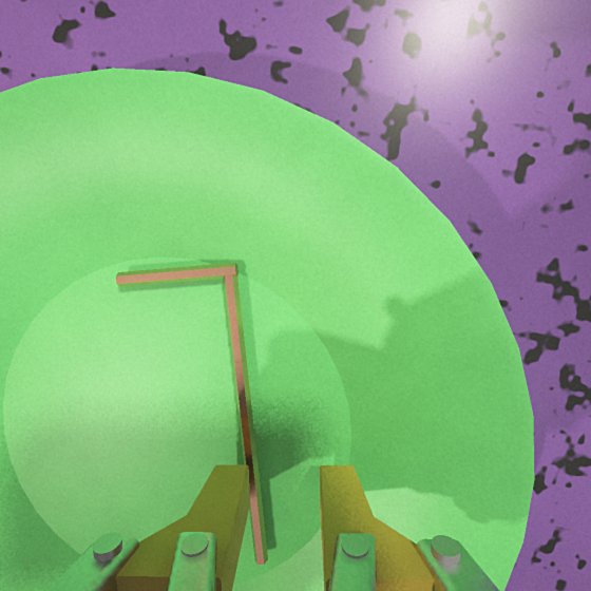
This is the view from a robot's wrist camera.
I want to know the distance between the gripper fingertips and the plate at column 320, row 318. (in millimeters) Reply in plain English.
Right now, the plate at column 320, row 318 is 42 mm from the gripper tips.
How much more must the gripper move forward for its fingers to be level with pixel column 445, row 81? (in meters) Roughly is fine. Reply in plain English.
The remaining forward travel before the fingers are even with pixel column 445, row 81 is 0.01 m.
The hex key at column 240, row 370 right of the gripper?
no
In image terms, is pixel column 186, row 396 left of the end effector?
yes
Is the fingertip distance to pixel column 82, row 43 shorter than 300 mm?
yes
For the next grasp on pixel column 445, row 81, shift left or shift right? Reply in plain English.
Horizontally, pixel column 445, row 81 is offset from the gripper to the right.
